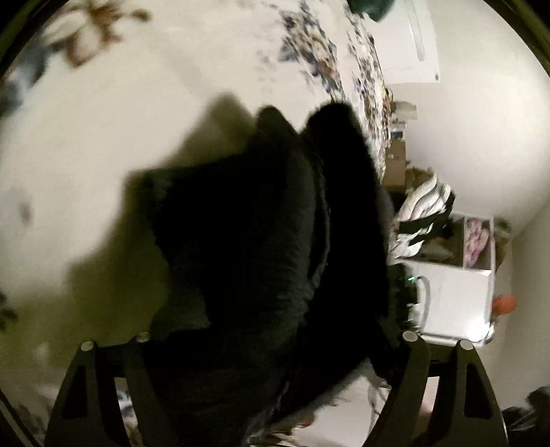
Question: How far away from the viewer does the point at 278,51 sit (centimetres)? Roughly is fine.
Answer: 17

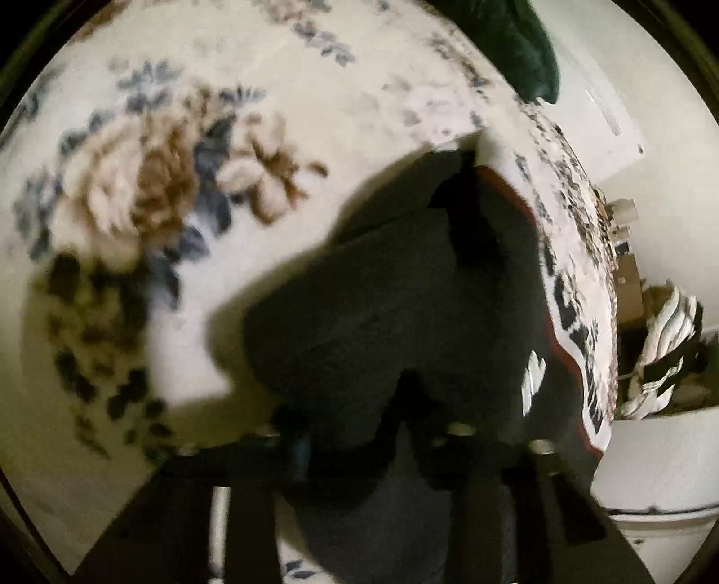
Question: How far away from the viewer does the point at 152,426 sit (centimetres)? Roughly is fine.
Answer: 9

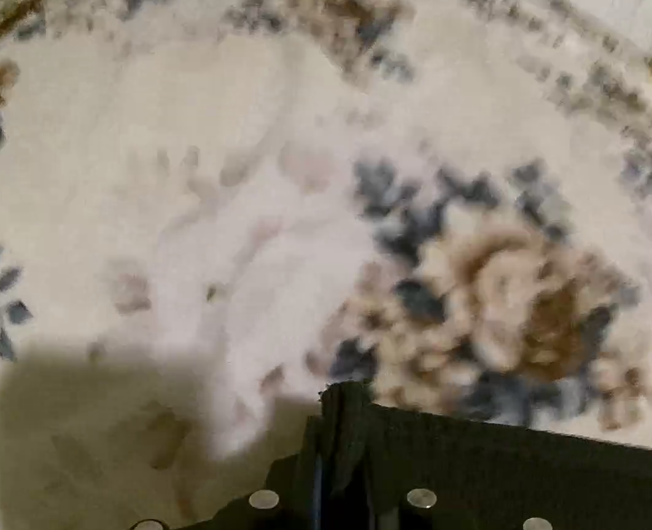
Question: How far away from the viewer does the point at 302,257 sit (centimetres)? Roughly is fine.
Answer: 16

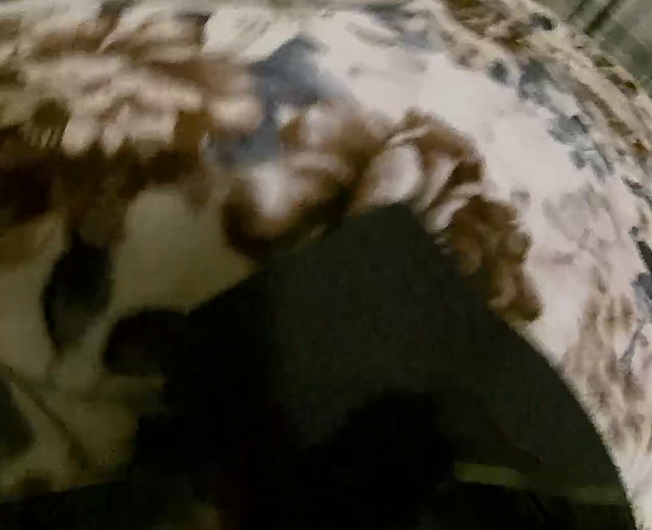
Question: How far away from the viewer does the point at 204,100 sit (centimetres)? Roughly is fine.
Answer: 12

